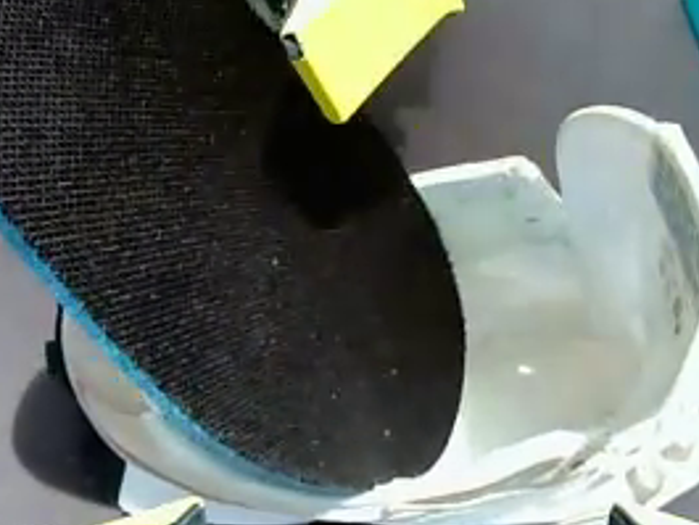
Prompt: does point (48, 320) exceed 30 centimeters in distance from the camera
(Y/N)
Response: N

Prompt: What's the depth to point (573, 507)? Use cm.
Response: 17.2 centimeters

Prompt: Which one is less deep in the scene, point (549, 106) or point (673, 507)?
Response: Point (673, 507)

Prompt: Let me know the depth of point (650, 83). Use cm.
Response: 40.2 centimeters

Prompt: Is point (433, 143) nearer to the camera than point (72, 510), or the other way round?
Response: Point (72, 510)

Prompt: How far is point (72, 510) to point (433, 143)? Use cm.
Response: 25.4 centimeters

